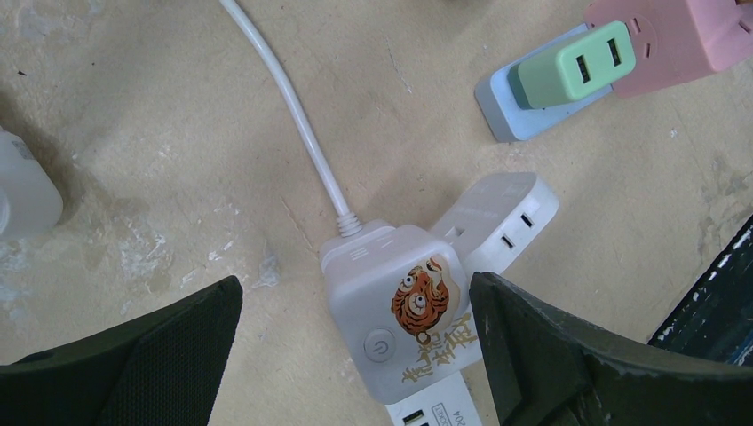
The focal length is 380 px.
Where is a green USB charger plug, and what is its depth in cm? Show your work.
Location: (574, 68)
Edge pixels: (562, 41), (585, 97)
Apparent size = sqrt((585 - 562)^2 + (97 - 41)^2) = 61 px
Real size ≈ 2.8 cm
Depth = focal length * real size / apparent size = 380 * 2.8 / 61 = 17.4 cm
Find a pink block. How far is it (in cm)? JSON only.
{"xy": [691, 35], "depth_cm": 17.3}
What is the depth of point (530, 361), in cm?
9.4
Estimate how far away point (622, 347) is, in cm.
7.6
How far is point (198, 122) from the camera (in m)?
0.217
